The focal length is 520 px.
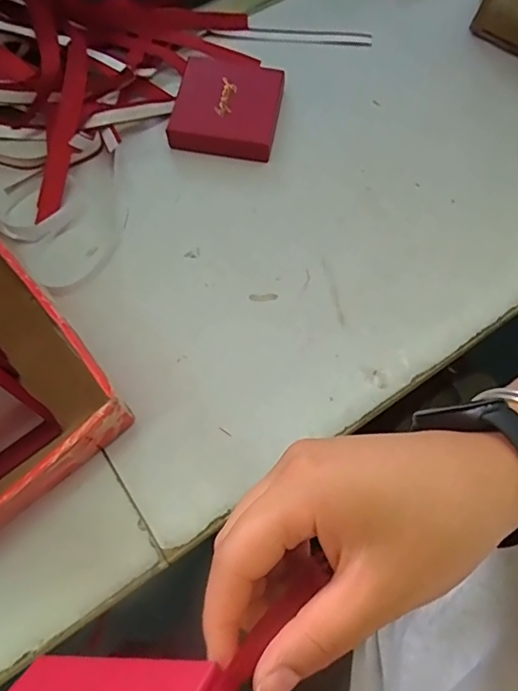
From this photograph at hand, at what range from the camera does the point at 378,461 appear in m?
0.184

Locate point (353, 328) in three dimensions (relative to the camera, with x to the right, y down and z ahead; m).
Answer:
(0.074, -0.014, 0.406)

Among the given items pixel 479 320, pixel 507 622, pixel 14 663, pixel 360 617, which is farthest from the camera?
pixel 479 320

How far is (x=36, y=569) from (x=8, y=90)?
38.7cm

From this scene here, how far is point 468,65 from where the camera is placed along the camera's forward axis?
0.519m

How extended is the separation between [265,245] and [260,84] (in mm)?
158

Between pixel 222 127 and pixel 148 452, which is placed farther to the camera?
pixel 222 127

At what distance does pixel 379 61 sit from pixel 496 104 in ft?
0.407

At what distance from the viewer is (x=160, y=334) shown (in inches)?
15.80

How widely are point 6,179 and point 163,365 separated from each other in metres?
0.217

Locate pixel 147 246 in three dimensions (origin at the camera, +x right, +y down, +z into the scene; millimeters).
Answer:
(-93, -82, 434)

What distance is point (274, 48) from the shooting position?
0.520 metres

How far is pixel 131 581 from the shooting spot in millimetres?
335

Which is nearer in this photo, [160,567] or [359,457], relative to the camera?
[359,457]

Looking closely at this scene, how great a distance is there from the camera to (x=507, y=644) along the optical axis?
0.782ft

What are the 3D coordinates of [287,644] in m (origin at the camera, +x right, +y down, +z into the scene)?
(0.010, 0.100, 0.175)

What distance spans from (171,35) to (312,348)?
0.346 m

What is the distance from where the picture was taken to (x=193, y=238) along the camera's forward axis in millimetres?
434

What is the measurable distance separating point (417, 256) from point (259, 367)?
165 mm

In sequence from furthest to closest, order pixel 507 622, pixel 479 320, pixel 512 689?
1. pixel 479 320
2. pixel 507 622
3. pixel 512 689

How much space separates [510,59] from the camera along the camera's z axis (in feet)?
1.708

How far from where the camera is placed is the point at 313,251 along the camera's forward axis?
17.09 inches

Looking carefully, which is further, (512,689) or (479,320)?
(479,320)
